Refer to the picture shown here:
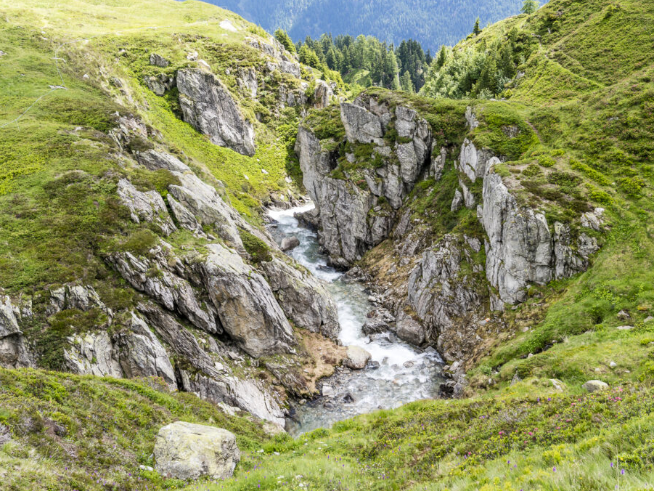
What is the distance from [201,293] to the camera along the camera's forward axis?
1246 inches

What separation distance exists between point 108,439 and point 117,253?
1803cm

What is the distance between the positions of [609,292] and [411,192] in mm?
30653

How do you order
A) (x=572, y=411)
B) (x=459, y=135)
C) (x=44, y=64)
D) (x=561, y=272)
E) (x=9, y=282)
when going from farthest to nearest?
1. (x=44, y=64)
2. (x=459, y=135)
3. (x=561, y=272)
4. (x=9, y=282)
5. (x=572, y=411)

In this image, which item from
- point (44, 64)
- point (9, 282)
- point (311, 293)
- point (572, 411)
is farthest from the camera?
point (44, 64)

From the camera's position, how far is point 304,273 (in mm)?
41589

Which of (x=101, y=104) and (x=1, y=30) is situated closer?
(x=101, y=104)

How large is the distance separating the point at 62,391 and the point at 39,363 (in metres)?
10.0

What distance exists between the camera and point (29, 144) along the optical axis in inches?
1497

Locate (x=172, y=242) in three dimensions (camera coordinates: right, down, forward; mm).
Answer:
(-13539, -278, 33023)

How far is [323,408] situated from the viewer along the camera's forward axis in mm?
30793

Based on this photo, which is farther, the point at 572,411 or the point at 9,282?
the point at 9,282

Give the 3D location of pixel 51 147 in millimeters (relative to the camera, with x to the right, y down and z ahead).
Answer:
(-27570, -9875, 37808)

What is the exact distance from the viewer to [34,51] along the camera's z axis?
218ft

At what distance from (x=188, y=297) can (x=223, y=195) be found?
76.8ft

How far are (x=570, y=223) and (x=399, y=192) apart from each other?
25758 millimetres

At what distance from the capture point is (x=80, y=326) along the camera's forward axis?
80.9 feet

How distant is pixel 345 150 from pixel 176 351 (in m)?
40.6

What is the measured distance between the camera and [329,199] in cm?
5748

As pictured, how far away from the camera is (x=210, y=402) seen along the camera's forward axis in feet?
78.7

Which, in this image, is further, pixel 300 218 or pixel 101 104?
pixel 300 218

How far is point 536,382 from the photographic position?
19.2m

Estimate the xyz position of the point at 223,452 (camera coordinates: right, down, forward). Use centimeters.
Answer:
(-404, 811, 1492)
